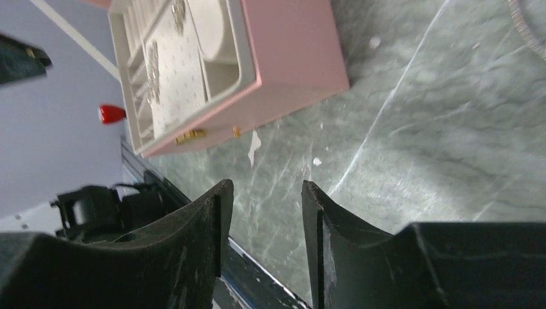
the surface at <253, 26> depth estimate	14.2 centimetres
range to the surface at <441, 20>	14.5 centimetres
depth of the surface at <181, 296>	7.1 centimetres
